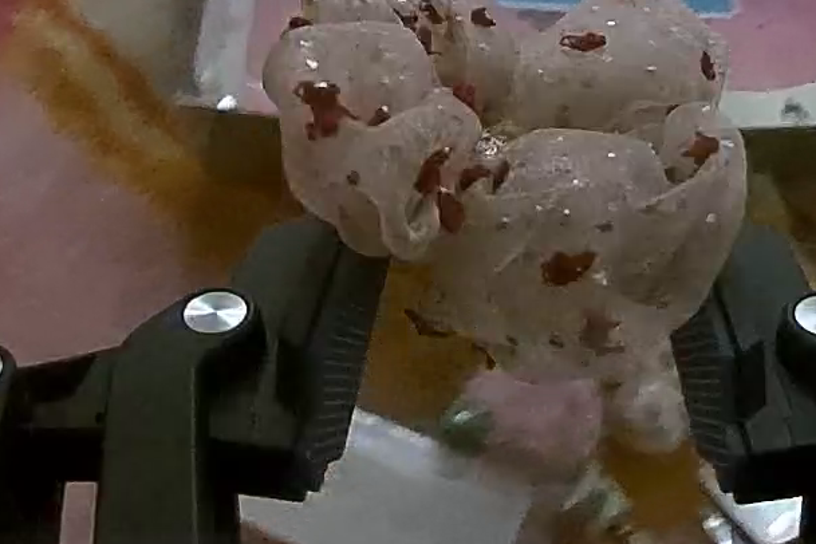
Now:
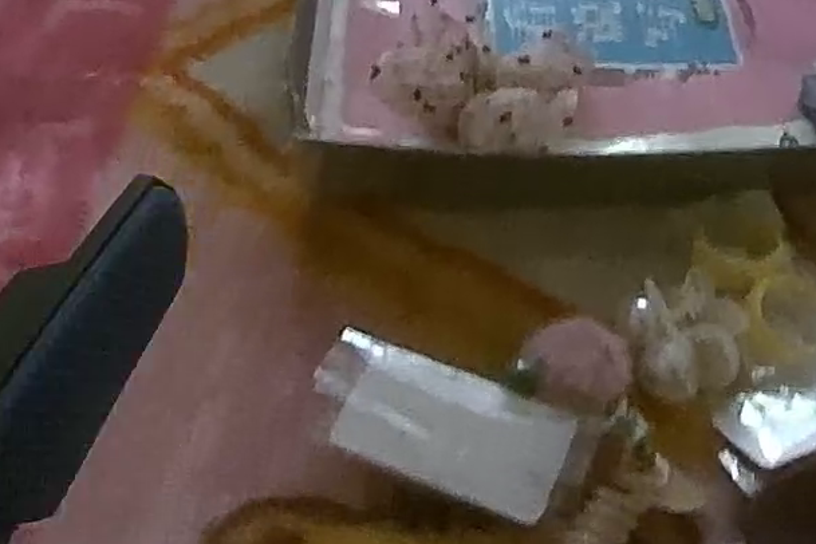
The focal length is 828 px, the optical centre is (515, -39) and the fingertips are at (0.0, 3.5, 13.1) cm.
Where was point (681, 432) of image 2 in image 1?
[659, 490]
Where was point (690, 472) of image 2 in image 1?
out of view
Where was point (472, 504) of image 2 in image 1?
out of view
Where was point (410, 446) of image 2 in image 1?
[319, 517]
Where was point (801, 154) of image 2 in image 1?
[810, 134]
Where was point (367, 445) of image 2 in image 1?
[263, 515]
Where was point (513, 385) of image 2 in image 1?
[451, 440]
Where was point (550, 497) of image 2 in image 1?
out of view
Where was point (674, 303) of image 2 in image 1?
[652, 327]
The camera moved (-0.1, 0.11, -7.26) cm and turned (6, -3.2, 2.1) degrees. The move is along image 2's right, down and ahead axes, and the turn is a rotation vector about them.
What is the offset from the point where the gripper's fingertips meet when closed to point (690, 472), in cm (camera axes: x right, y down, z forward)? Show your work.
Match in image 1: out of view, so can't triangulate
Depth by eye ≈ 23.2 cm
Right of the camera ≈ 5.8 cm
Down from the camera ≈ 16.9 cm
From the fingertips = (right, down, depth) - fingertips = (5.8, 16.9, 23.2) - (0.0, 3.5, 13.1) = (5.8, 13.4, 10.1) cm
If I closed now, would that point be between the fingertips? no
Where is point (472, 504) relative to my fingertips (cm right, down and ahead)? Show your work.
Match in image 1: out of view, so can't triangulate
Depth by eye ≈ 21.8 cm
Right of the camera ≈ -1.3 cm
Down from the camera ≈ 17.0 cm
From the fingertips = (right, down, depth) - fingertips = (-1.3, 17.0, 21.8) - (0.0, 3.5, 13.1) = (-1.3, 13.5, 8.7) cm
If I closed now, would that point be between the fingertips? no
